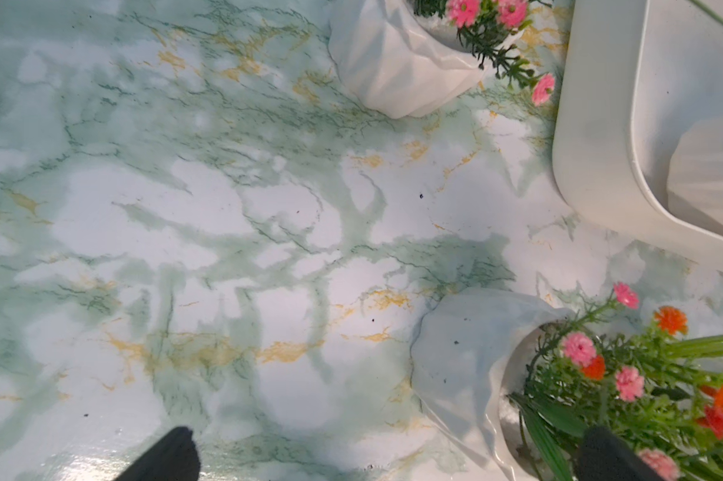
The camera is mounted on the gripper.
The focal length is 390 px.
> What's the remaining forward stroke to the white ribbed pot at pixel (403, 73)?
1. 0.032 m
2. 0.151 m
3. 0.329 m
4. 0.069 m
2. 0.151 m
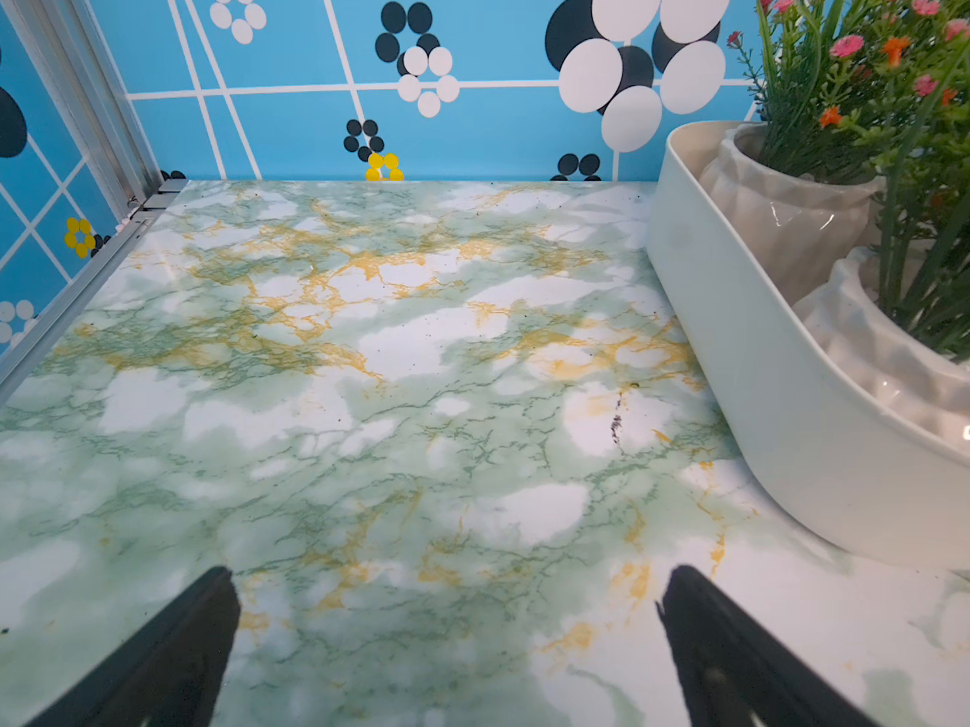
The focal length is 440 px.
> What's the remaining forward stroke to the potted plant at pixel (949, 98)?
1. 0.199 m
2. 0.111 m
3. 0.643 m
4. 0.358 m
2. 0.111 m
